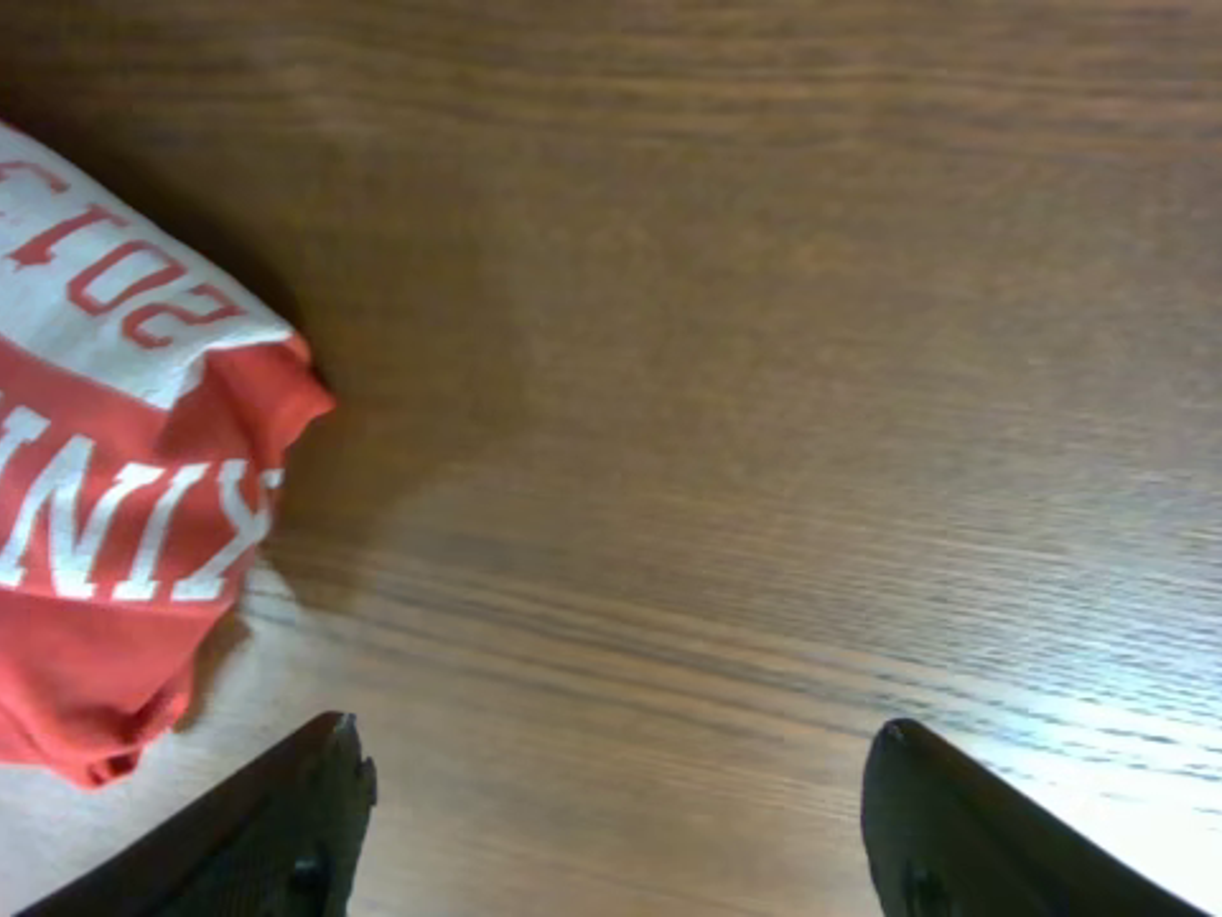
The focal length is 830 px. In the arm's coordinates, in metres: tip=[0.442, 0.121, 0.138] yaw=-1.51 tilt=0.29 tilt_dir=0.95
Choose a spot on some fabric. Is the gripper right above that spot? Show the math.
Fabric: at (64, 393)
Where the gripper would land: (732, 455)
Error right in the image ≈ -0.156 m
Error up in the image ≈ 0.022 m
Image right, in the arm's axes = (cos(yaw), sin(yaw)) = (cos(-1.51), sin(-1.51)) = (0.061, -0.998)
Image up, in the arm's axes = (-sin(yaw), cos(yaw)) = (0.998, 0.061)
Move = error right × image right + error up × image up = -0.156 × (0.061, -0.998) + 0.022 × (0.998, 0.061) = (0.012, 0.157) m
New position = tip + move = (0.442, 0.121) + (0.012, 0.157) = (0.454, 0.278) m
Distance to move = √(0.012² + 0.157²) = 0.157 m
Lined up (within 0.02 m)? 0.157 ≥ 0.02, so no
